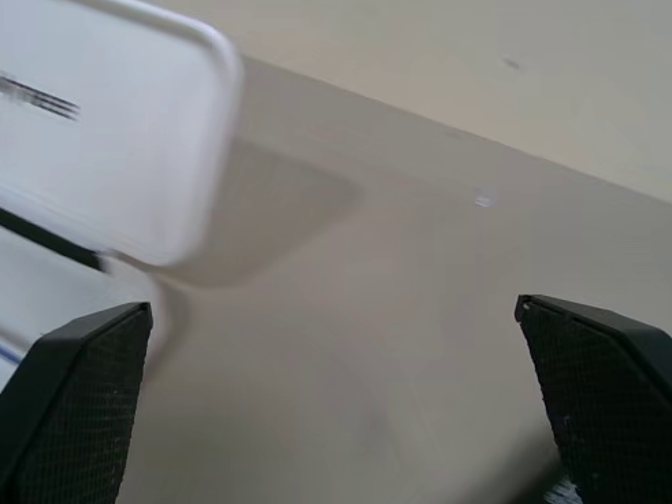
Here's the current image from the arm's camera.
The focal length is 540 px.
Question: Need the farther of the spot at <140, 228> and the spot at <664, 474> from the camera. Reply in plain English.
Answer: Of the two, the spot at <140, 228> and the spot at <664, 474>, the farther is the spot at <140, 228>.

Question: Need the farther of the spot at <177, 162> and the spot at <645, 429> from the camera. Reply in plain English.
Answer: Of the two, the spot at <177, 162> and the spot at <645, 429>, the farther is the spot at <177, 162>.

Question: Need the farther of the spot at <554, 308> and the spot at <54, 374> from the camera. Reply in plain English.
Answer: Of the two, the spot at <554, 308> and the spot at <54, 374>, the farther is the spot at <554, 308>.

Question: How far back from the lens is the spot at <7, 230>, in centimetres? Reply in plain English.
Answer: From the lens, the spot at <7, 230> is about 22.8 cm away.

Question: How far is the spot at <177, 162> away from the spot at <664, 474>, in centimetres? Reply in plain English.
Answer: The actual distance between the spot at <177, 162> and the spot at <664, 474> is close to 20.7 cm.

